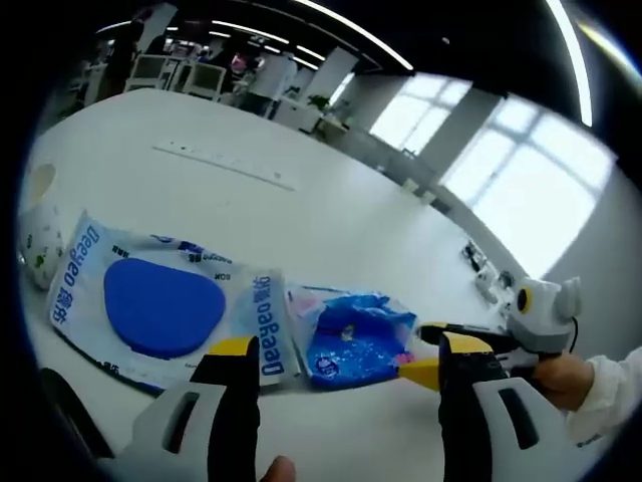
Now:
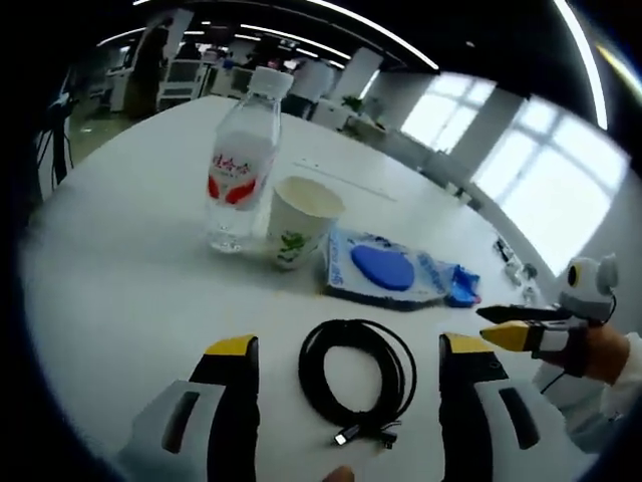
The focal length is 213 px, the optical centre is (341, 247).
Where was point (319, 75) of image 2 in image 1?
[281, 71]
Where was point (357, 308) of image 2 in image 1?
out of view
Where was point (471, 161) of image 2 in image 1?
[441, 162]
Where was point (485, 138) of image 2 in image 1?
[456, 138]
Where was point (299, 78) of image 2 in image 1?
[261, 75]
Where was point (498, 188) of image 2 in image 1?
[469, 190]
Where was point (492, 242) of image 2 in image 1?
[460, 248]
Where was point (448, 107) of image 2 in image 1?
[420, 109]
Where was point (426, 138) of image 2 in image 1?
[395, 140]
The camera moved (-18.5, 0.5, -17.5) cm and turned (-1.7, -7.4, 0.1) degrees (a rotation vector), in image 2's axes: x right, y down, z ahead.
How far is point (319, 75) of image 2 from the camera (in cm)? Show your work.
Same point in image 1: (281, 71)
Lens distortion: too large to triangulate
Depth by eye: about 189.3 cm
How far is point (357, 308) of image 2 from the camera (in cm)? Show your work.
Same point in image 1: out of view, so can't triangulate
Depth by eye: about 23.2 cm
